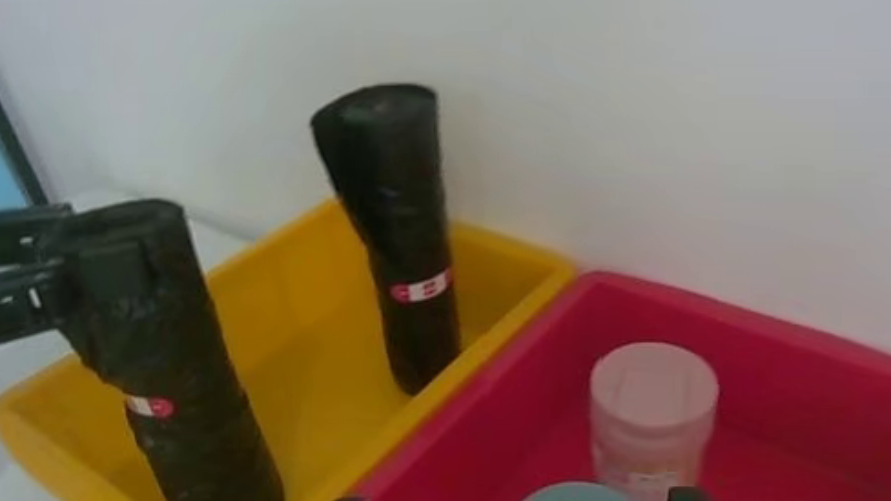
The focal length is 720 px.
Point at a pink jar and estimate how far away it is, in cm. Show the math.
Pixel: (653, 390)
Endpoints: (593, 433), (709, 433)
Apparent size = 709 - 593 = 116 px
Real size ≈ 4.5 cm
Depth = focal length · real size / apparent size = 720 · 4.5 / 116 = 27.9 cm
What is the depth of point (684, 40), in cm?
29.2
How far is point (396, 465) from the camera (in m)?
0.278
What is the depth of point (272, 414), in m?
0.407
